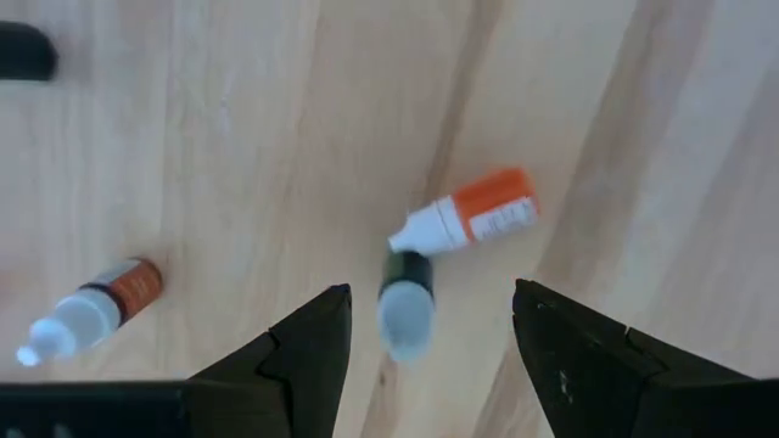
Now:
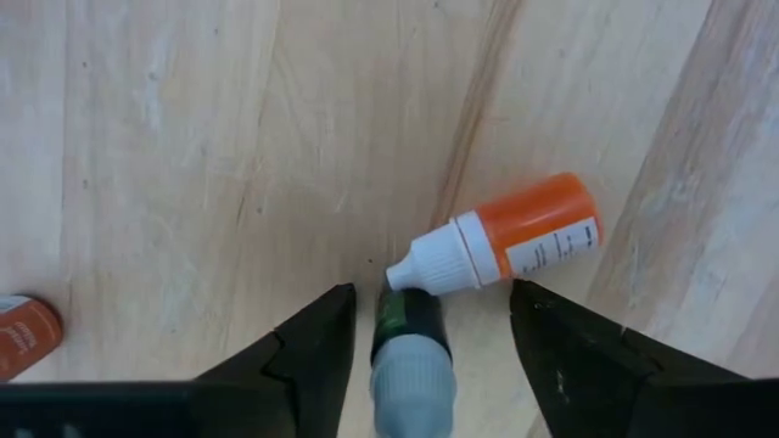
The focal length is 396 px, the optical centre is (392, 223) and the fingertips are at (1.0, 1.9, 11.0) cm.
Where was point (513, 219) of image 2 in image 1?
[474, 201]
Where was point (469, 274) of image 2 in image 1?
[446, 241]
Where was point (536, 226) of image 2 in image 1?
[490, 206]
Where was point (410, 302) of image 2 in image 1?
[407, 261]
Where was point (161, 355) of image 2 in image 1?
[230, 300]
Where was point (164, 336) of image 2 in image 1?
[233, 286]
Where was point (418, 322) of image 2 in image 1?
[413, 275]
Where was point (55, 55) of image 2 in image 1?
[160, 91]
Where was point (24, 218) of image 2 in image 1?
[137, 203]
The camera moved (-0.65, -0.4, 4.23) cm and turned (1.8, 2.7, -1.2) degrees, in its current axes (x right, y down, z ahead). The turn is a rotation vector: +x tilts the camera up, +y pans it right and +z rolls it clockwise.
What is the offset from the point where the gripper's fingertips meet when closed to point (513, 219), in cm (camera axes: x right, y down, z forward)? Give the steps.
Same point in image 1: (474, 201)
Lens distortion: small
Corrected for the turn = (474, 201) rotated by (-1.8, -2.7, 1.2) degrees = (455, 215)
Disparity in x = 455 - 513 = -58 px
Pixels from centre = 455 - 392 = 63 px
Depth = (focal length * move right - pixels from centre * move ahead) / disparity = (396 * (-0.65) - 63 * 4.23) / (-58) = (-257.4 - 266.49) / (-58) = -523.89 / (-58) = 9.0 cm
Right of the camera = (x - centre x) * depth / focal length = (513 - 392) * 9.0 / 396 = 2.8 cm
Down from the camera = (y - centre y) * depth / focal length = (219 - 223) * 9.0 / 396 = -0.1 cm
From the fingertips = (right, down, depth) - fingertips = (2.8, -0.1, 9.0) - (1.0, 1.9, 11.0) = (1.8, -2.0, -2.0) cm
Between the fingers? no
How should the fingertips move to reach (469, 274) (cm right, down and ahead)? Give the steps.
Same point in image 1: (446, 241)
Lens distortion: small
Corrected for the turn = (446, 241) rotated by (-1.8, -2.7, 1.2) degrees = (427, 254)
Disparity in x = 427 - 469 = -42 px
Pixels from centre = 427 - 392 = 35 px
Depth = (focal length * move right - pixels from centre * move ahead) / disparity = (396 * (-0.65) - 35 * 4.23) / (-42) = (-257.4 - 148.05) / (-42) = -405.45 / (-42) = 9.7 cm
Right of the camera = (x - centre x) * depth / focal length = (469 - 392) * 9.7 / 396 = 1.9 cm
Down from the camera = (y - centre y) * depth / focal length = (274 - 223) * 9.7 / 396 = 1.2 cm
From the fingertips = (right, down, depth) - fingertips = (1.9, 1.2, 9.7) - (1.0, 1.9, 11.0) = (0.9, -0.7, -1.3) cm
Between the fingers? maybe
